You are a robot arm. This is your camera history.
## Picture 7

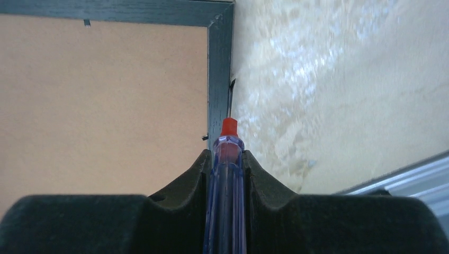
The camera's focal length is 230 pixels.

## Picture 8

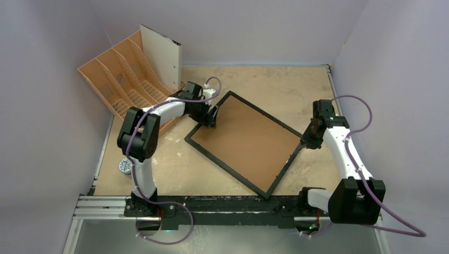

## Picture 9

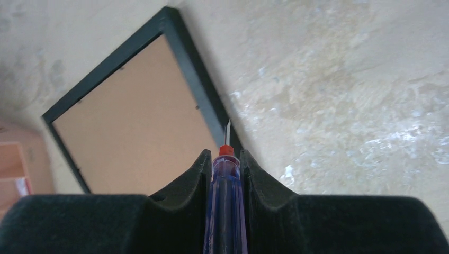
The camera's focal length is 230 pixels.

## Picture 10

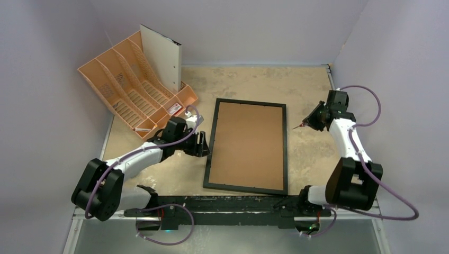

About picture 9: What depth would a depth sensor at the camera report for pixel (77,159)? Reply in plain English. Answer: The camera is separated from pixel (77,159) by 419 mm.
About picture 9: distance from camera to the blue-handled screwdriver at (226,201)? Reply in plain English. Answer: By my estimate, the blue-handled screwdriver at (226,201) is 109 mm from the camera.
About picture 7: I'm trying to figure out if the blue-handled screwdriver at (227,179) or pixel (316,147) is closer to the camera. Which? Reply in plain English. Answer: Measured from the camera, the closer of the blue-handled screwdriver at (227,179) and pixel (316,147) is the blue-handled screwdriver at (227,179).
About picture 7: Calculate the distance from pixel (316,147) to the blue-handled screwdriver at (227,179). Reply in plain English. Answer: Going straight from pixel (316,147) to the blue-handled screwdriver at (227,179) covers 167 mm.
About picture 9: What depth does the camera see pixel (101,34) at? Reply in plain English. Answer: The z-distance from the camera to pixel (101,34) is 324 mm.
